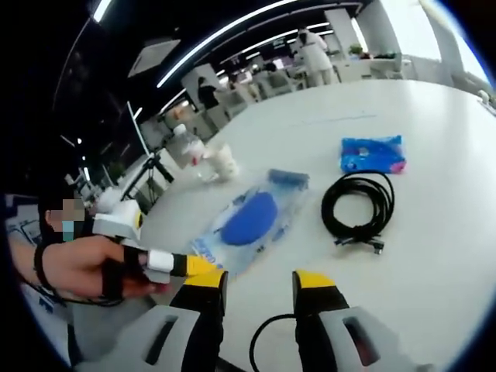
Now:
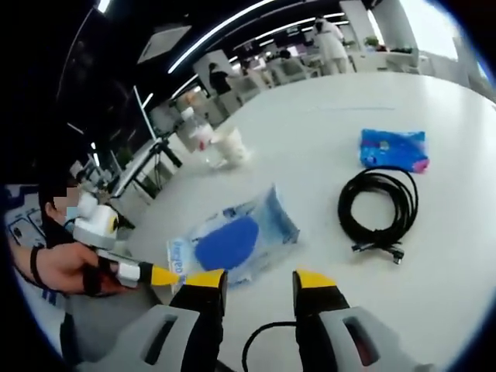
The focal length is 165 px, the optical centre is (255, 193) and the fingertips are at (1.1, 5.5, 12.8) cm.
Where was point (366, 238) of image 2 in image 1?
[347, 233]
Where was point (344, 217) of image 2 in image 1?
[327, 217]
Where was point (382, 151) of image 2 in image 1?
[362, 157]
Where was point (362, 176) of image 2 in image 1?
[342, 181]
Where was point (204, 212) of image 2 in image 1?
[198, 225]
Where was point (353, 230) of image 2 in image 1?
[334, 228]
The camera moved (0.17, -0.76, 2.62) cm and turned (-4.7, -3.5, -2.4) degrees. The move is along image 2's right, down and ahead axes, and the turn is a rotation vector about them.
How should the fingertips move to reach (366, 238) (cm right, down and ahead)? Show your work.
Match in image 1: (347, 233)
Lens distortion: too large to triangulate
Depth by eye ≈ 13.7 cm
Right of the camera ≈ 11.4 cm
Down from the camera ≈ 4.6 cm
Offset = (right, down, depth) − fingertips = (11.4, 4.6, 13.7) − (1.1, 5.5, 12.8) = (10.3, -0.9, 0.9) cm
Would the fingertips close on that exact spot? no
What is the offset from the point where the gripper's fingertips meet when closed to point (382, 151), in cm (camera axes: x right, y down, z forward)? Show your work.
Match in image 1: (362, 157)
Lens distortion: too large to triangulate
Depth by eye ≈ 20.1 cm
Right of the camera ≈ 20.5 cm
Down from the camera ≈ -6.9 cm
Offset = (right, down, depth) − fingertips = (20.5, -6.9, 20.1) − (1.1, 5.5, 12.8) = (19.4, -12.4, 7.3) cm
Would the fingertips close on that exact spot? no
